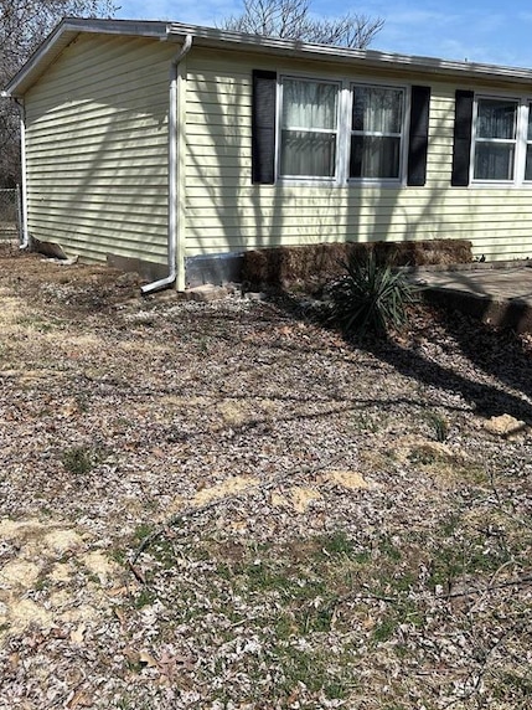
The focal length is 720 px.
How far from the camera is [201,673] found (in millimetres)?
2273

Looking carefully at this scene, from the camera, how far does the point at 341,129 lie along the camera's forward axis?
28.9ft

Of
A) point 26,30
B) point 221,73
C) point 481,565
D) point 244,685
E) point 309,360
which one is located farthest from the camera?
point 26,30

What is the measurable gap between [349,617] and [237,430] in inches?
71.4

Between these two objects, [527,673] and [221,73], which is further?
[221,73]

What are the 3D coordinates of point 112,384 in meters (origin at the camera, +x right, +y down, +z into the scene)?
(-1.09, 0.20, 5.07)

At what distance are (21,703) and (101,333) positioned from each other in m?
4.84

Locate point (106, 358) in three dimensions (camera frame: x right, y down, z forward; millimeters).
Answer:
(-1302, 21, 5809)

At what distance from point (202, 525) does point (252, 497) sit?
0.35 m

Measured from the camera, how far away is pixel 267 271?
8.32m

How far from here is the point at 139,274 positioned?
9033mm

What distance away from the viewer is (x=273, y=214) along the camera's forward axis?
8.57m

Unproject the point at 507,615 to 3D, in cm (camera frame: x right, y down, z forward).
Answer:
(83, 88, 259)

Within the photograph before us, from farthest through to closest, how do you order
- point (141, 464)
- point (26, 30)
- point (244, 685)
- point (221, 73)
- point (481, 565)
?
point (26, 30) > point (221, 73) > point (141, 464) > point (481, 565) > point (244, 685)

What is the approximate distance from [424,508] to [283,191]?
5.86 meters

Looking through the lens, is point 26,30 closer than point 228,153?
No

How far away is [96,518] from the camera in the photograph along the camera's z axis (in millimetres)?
3170

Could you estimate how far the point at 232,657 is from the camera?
234 cm

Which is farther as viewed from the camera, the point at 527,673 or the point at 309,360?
the point at 309,360

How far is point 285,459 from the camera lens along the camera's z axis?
151 inches

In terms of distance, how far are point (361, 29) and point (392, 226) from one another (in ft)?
74.7

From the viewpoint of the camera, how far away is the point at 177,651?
237 centimetres

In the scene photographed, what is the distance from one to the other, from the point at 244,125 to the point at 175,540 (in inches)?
242
